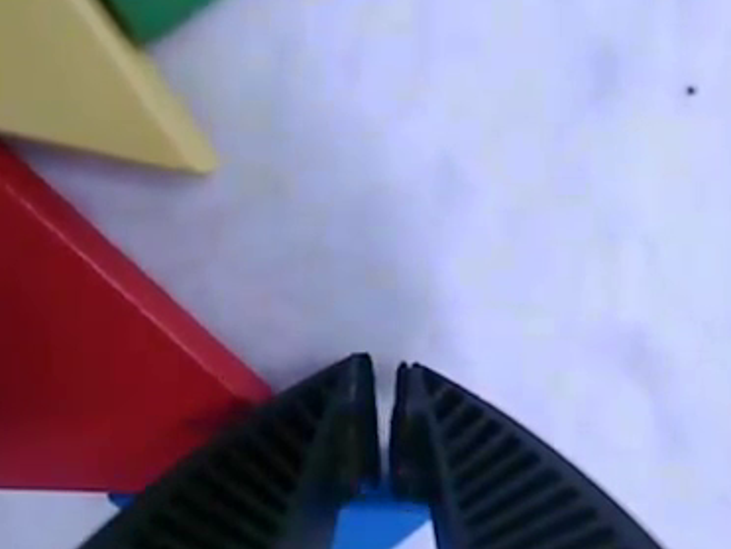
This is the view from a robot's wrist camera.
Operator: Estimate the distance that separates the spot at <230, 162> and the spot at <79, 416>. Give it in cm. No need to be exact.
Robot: 4 centimetres
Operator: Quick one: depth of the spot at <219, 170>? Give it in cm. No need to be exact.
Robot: 12 centimetres
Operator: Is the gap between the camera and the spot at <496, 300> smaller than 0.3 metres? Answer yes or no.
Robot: yes
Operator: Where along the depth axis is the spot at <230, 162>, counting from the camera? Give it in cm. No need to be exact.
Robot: 12 centimetres
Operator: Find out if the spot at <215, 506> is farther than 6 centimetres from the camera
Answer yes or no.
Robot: yes
